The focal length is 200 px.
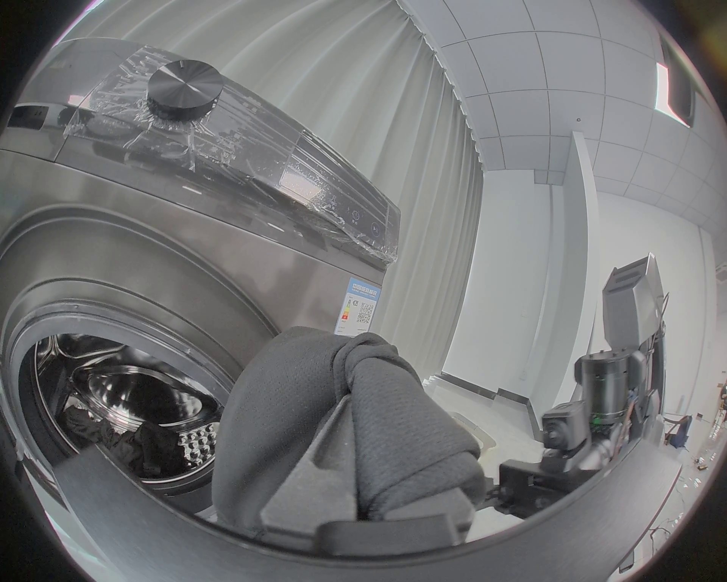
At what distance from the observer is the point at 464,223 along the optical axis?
1776 millimetres

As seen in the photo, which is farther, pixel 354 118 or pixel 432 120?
pixel 432 120

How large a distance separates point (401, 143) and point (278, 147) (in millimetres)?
1035

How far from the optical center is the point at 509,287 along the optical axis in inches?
77.77

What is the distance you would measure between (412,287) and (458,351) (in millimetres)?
1497

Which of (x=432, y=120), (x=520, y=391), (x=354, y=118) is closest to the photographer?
(x=354, y=118)

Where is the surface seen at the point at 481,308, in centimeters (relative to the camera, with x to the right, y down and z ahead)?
(141.4, 21.3, 211.3)

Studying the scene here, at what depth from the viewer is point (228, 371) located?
0.512 ft

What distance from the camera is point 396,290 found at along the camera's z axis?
1.07 metres

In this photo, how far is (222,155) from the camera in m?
0.11

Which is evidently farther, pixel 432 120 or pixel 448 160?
pixel 448 160

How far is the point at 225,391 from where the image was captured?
152 millimetres

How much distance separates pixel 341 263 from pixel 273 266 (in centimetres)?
7.7

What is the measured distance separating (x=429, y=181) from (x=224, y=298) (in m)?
1.32

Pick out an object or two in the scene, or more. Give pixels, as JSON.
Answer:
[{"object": "cloth", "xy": [379, 423]}]

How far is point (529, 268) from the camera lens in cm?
186.3

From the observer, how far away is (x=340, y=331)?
238 millimetres

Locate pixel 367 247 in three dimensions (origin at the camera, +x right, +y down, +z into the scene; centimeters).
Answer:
(0.6, -5.1, 23.0)
